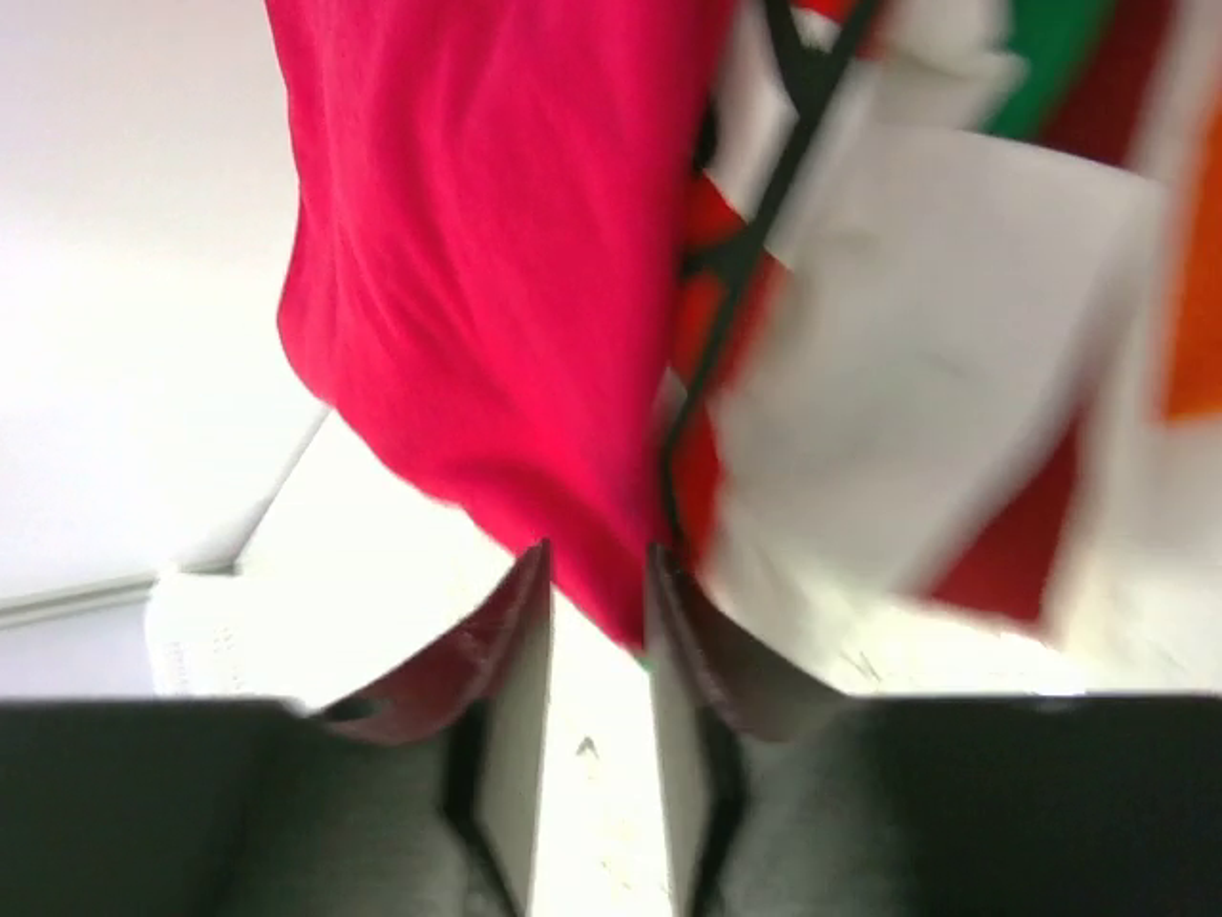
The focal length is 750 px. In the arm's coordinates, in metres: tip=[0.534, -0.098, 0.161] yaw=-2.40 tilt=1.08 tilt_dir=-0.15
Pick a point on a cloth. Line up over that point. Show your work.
Cloth: at (493, 151)
Spot straight below the gripper: (946, 487)
Offset right in the image ≈ -0.025 m
Offset up in the image ≈ 0.084 m
Image right, in the arm's axes = (cos(yaw), sin(yaw)) = (cos(-2.40), sin(-2.40)) = (-0.737, -0.675)
Image up, in the arm's axes = (-sin(yaw), cos(yaw)) = (0.675, -0.737)
Move = offset right * image right + offset up * image up = -0.025 * (-0.737, -0.675) + 0.084 * (0.675, -0.737) = (0.075, -0.045) m
New position = tip + move = (0.534, -0.098) + (0.075, -0.045) = (0.609, -0.143) m
Distance to move = sqrt(0.075^2 + (-0.045)^2) = 0.087 m
Lined up to begin with (within 0.02 m)? 0.087 >= 0.02, so no
